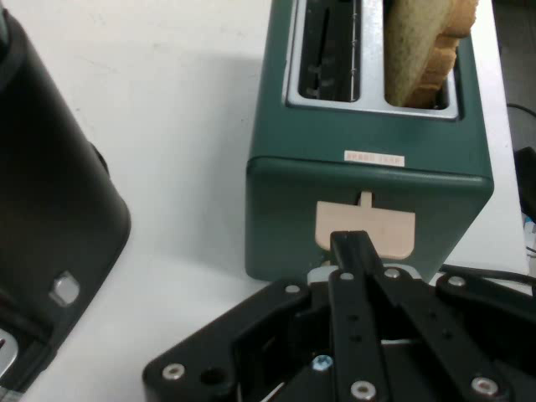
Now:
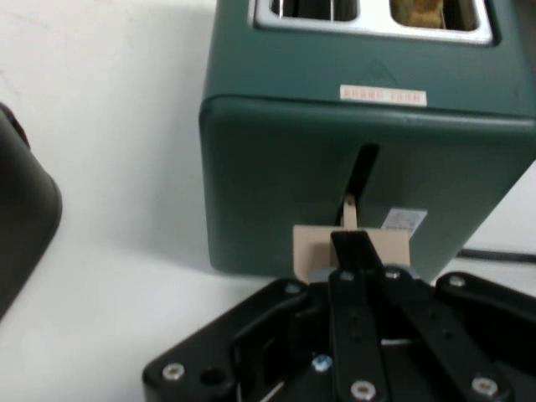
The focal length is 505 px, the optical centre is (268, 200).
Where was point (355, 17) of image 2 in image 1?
[358, 99]
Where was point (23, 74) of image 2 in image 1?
[96, 112]
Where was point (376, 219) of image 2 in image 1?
hidden
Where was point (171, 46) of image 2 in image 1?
[216, 89]
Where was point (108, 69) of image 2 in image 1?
[165, 109]
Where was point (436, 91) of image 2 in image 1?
[412, 155]
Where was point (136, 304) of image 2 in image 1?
[188, 301]
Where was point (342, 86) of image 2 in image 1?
[345, 151]
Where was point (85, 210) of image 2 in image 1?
[147, 225]
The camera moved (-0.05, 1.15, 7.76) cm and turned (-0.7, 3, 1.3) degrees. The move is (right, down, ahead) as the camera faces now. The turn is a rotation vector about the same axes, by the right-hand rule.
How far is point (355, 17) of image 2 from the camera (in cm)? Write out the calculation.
Match in image 1: (358, 99)
Lens distortion: small
Corrected for the turn = (358, 99) rotated by (0.7, -3, -1.3) degrees = (329, 92)
Shift in y = 92 − 17 = 75 px
Pixels from centre = 92 − 200 = -108 px
Depth = (focal length × move down − pixels from centre × move ahead) ÷ shift = (505 × 1.15 − (-108) × 7.76) ÷ 75 = (580.75 − (-838.08)) ÷ 75 = 1418.83 ÷ 75 = 18.9 cm
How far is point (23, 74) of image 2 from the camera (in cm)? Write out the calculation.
Match in image 1: (96, 112)
Lens distortion: small
Corrected for the turn = (96, 112) rotated by (0.7, -3, -1.3) degrees = (63, 108)
Shift in x = 63 − 23 = 40 px
Pixels from centre = 63 − 268 = -205 px
Depth = (focal length × move right − pixels from centre × move ahead) ÷ shift = (505 × (-0.05) − (-205) × 7.76) ÷ 40 = (-25.25 − (-1590.8)) ÷ 40 = 1565.55 ÷ 40 = 39.1 cm
